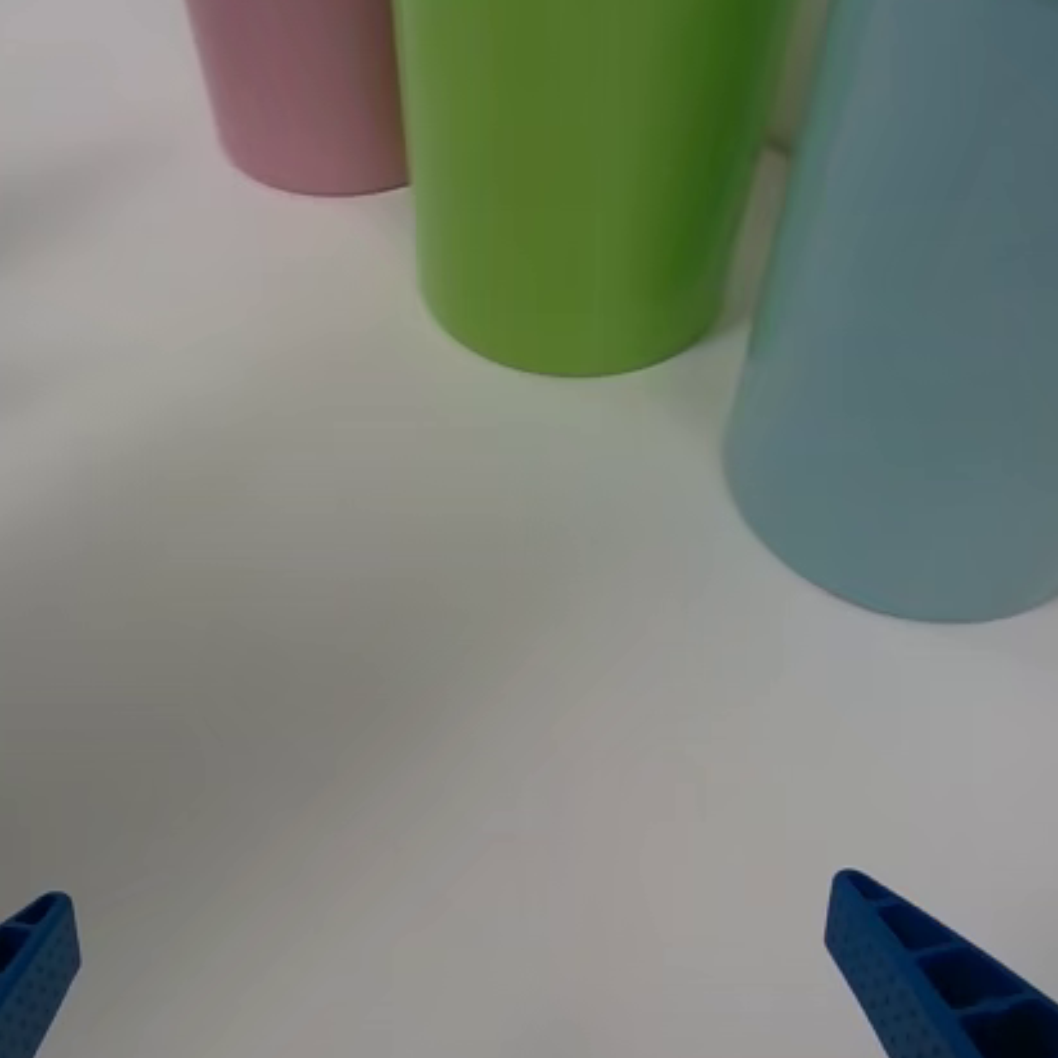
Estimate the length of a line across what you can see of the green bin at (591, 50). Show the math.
Physical size ≈ 14.0 cm
Edge pixels: (404, 86), (774, 86)
Size in pixels = 774 - 404 = 370 px
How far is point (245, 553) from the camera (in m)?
0.406
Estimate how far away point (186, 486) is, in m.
0.427
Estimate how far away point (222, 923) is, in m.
0.323
